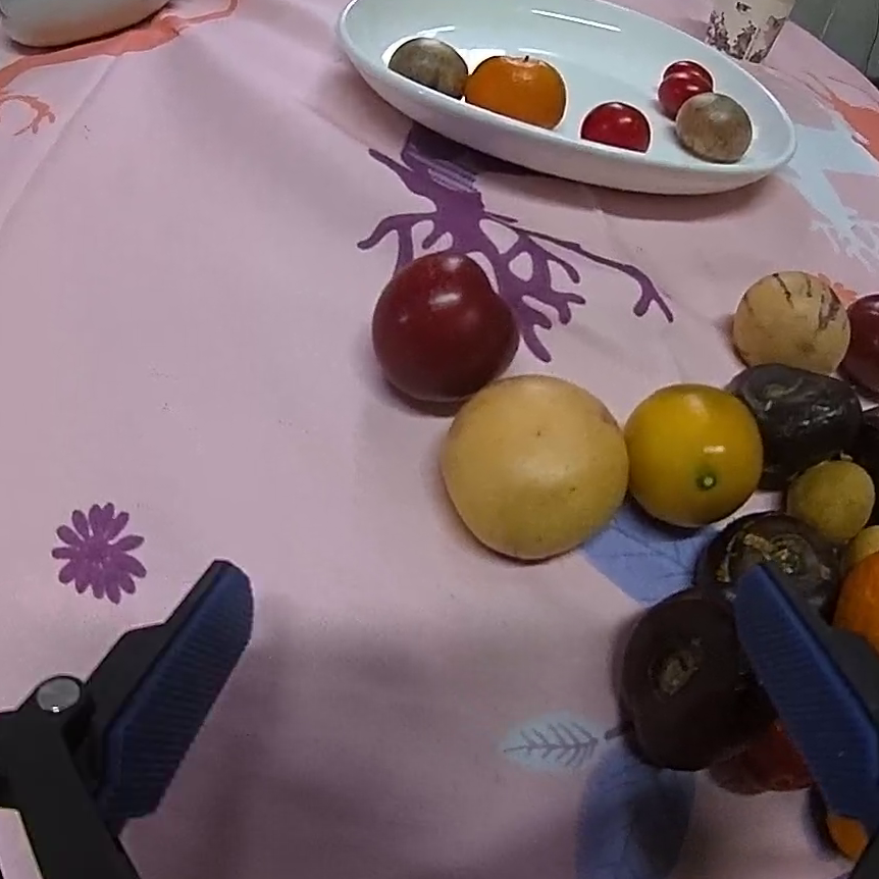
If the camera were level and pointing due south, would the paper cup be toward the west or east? West.
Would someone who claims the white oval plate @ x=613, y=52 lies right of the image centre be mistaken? No.
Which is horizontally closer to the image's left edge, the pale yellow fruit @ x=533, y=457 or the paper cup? The pale yellow fruit.
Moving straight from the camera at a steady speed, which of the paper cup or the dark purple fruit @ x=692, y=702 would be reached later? The paper cup.
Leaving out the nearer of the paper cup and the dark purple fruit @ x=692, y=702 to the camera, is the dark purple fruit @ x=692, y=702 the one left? No.
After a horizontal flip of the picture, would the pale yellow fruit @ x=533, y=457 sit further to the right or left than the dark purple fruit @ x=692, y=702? Right.
